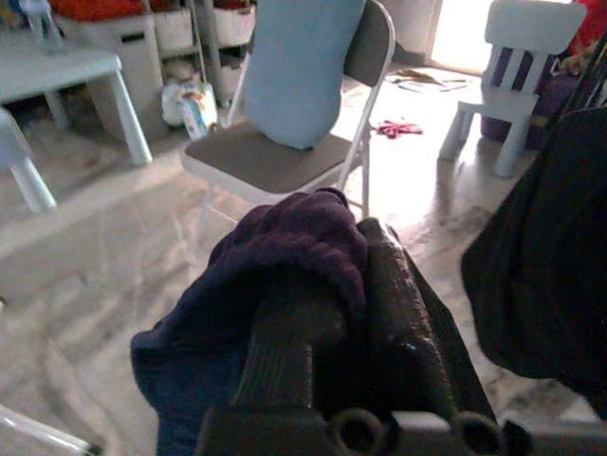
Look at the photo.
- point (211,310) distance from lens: 8.7 cm
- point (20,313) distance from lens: 102.5 cm
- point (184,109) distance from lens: 168.8 cm
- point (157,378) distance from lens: 10.2 cm
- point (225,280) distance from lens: 7.8 cm
